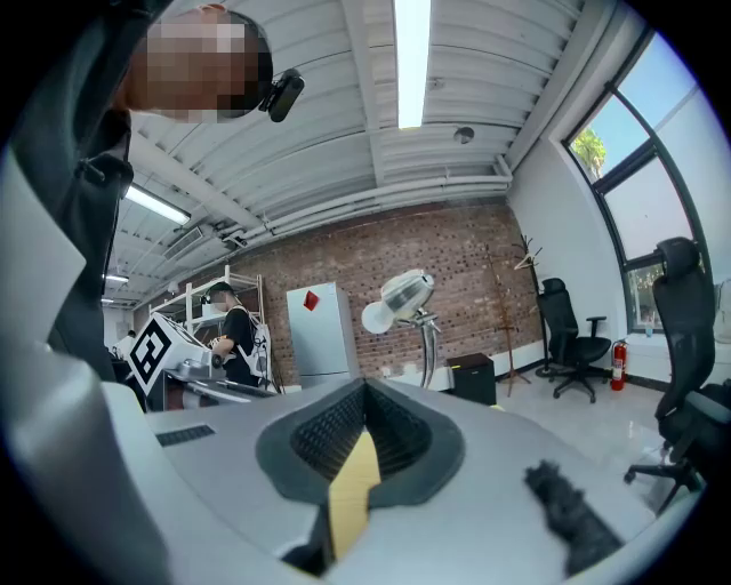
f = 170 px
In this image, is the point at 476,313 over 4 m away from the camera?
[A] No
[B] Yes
A
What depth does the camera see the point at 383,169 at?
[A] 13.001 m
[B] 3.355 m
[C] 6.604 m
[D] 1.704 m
D
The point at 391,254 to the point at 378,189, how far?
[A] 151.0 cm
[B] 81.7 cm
B
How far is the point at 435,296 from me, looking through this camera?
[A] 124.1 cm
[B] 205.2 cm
B
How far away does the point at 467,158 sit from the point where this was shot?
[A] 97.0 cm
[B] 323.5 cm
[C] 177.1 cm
C
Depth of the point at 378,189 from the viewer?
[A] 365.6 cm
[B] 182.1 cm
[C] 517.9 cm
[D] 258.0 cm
B
